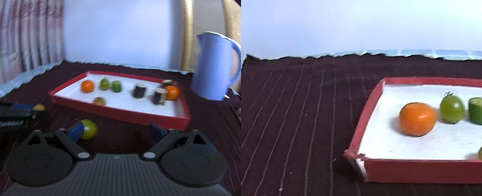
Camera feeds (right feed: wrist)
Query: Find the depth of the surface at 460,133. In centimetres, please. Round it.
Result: 30 cm
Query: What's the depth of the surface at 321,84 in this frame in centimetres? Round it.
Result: 50 cm
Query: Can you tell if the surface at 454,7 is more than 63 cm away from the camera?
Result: yes
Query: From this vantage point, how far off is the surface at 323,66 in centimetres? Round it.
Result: 60 cm
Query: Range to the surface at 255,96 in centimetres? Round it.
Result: 49 cm
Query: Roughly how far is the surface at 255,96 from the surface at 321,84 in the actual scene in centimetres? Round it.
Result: 13 cm
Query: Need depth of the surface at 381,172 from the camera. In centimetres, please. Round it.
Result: 22 cm
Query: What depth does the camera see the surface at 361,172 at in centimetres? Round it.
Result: 23 cm
